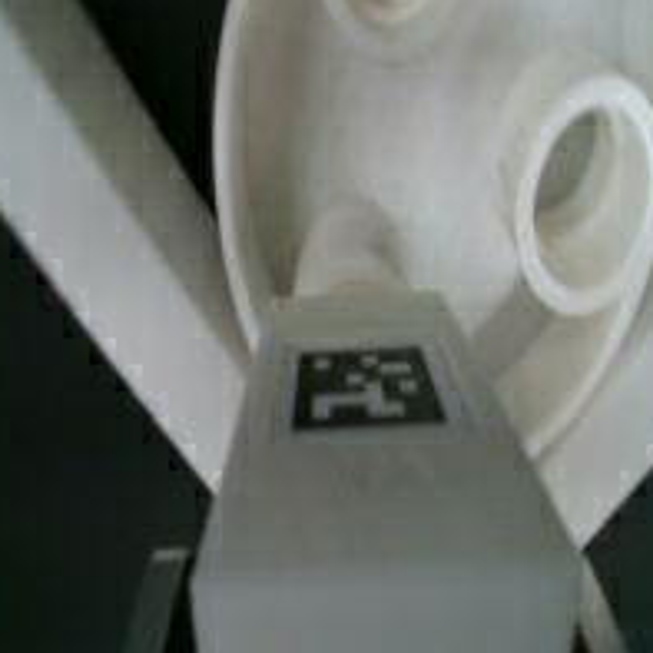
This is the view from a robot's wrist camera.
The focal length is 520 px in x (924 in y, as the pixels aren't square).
1. How far off is the point at (588, 379) from whoever took this picture?
5.1 inches
2. What's the distance from my viewpoint to the point at (343, 203)?
5.4 inches
3. Report the depth value at the point at (197, 1).
5.2 inches
4. How far does the camera sit from the point at (137, 91)?
5.3 inches
